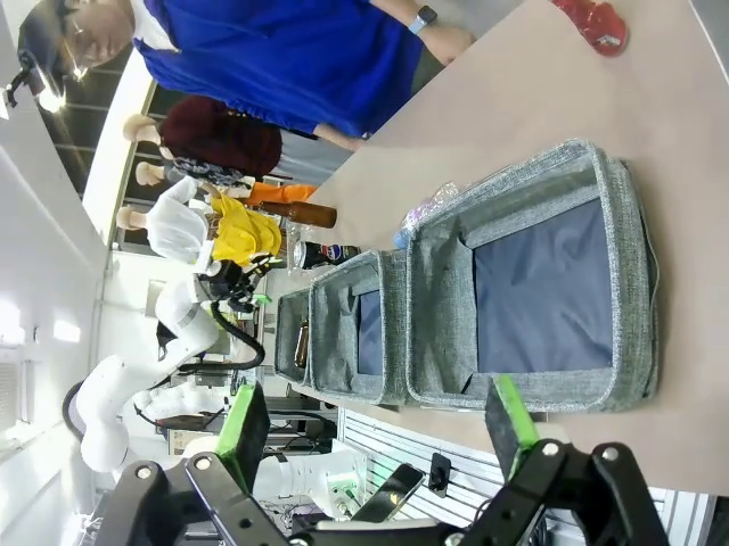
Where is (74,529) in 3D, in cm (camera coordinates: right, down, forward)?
(-314.9, 270.4, 306.6)

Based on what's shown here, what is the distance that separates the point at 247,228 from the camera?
2648 mm

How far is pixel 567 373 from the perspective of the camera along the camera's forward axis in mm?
363

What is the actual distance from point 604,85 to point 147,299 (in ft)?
20.58

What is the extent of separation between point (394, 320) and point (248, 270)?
0.46m

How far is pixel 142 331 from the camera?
5464mm

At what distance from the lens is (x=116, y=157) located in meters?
4.99

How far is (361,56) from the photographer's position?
0.72 meters

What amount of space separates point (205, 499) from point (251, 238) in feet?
8.82

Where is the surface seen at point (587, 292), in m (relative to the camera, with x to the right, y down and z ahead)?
(0.212, 0.012, 0.357)

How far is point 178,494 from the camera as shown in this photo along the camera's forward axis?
8.7cm

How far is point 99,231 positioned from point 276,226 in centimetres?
375.2

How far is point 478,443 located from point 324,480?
2.125 feet

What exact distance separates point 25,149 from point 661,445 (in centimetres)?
363.6

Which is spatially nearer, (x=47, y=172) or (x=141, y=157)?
(x=47, y=172)

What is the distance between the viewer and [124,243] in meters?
5.46

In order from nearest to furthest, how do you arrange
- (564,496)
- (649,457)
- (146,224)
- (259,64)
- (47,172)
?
1. (564,496)
2. (649,457)
3. (259,64)
4. (146,224)
5. (47,172)

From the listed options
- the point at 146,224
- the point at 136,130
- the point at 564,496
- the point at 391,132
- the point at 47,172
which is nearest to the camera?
the point at 564,496

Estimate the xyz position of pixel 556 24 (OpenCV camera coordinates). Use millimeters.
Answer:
(240, -322, 410)

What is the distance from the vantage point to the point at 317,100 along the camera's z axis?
78.1cm

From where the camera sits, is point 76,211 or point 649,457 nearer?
point 649,457

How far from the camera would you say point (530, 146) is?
1.491 feet

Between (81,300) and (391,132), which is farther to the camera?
(81,300)
